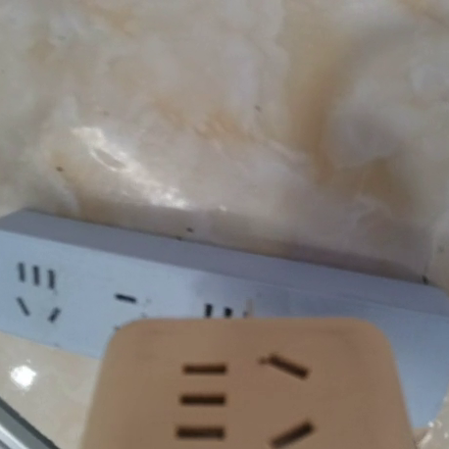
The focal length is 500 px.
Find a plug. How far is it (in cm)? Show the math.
Pixel: (291, 394)
Edges: (95, 394), (401, 394)
Apparent size = 401 - 95 = 306 px
Physical size ~ 5.3 cm
Distance from the camera = focal length * physical size / apparent size = 500 * 5.3 / 306 = 8.7 cm
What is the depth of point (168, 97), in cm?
16.6
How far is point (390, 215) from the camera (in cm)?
16.2
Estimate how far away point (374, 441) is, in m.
0.073
